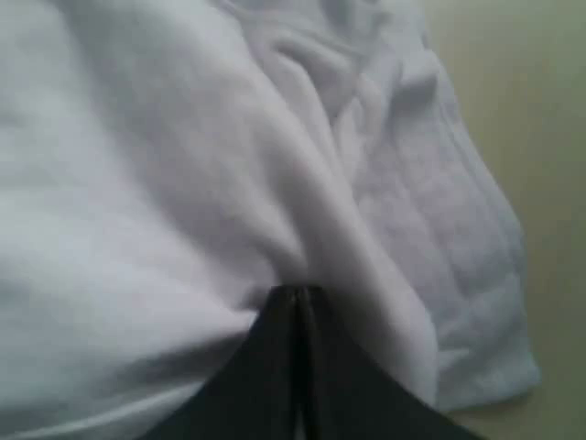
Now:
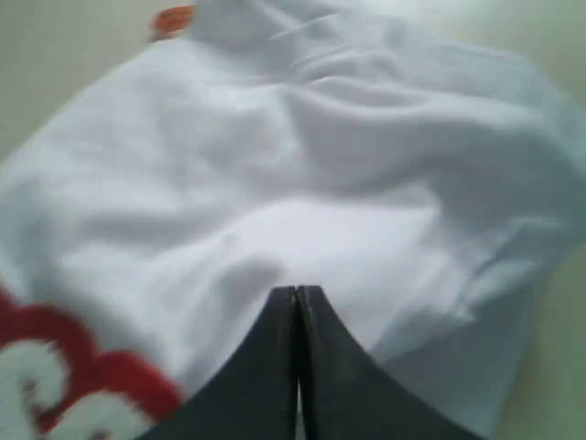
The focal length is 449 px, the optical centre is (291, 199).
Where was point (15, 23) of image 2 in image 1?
out of view
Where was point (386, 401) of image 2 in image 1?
on the gripper
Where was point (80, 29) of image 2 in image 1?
out of view
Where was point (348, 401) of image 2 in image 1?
on the gripper
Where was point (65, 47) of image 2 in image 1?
out of view
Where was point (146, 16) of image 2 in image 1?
out of view
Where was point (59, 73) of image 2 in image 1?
out of view
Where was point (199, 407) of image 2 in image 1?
on the gripper
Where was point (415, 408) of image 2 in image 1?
on the gripper
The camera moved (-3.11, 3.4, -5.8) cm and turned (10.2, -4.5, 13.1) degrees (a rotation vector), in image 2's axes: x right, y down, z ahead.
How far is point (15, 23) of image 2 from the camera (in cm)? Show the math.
In image 1: out of view, so can't triangulate
Estimated depth ≈ 27.3 cm
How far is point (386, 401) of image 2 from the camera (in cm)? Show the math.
In image 1: it moves with the camera, so can't triangulate
Estimated depth ≈ 6.7 cm
